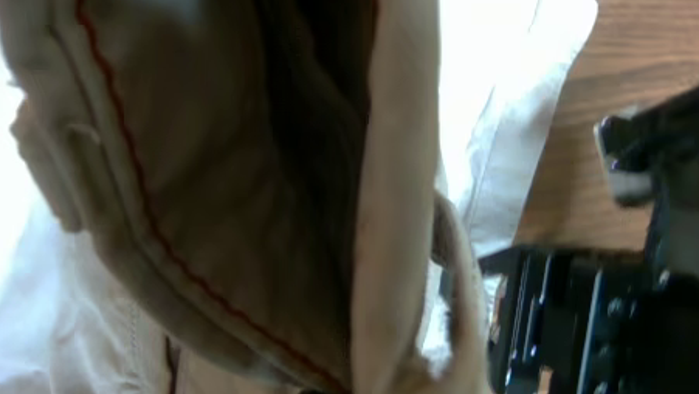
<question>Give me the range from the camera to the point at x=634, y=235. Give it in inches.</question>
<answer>The depth is 12.1 inches.</answer>
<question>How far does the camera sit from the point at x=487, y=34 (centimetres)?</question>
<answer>The point at x=487, y=34 sits about 25.4 centimetres away.</answer>
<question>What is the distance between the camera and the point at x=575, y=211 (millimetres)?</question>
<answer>Around 299 millimetres.</answer>
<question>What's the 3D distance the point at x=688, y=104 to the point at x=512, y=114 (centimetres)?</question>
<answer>Just about 8.5 centimetres.</answer>
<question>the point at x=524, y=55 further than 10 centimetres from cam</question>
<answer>yep</answer>
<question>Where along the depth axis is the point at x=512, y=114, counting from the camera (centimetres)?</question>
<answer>26.5 centimetres or so.</answer>
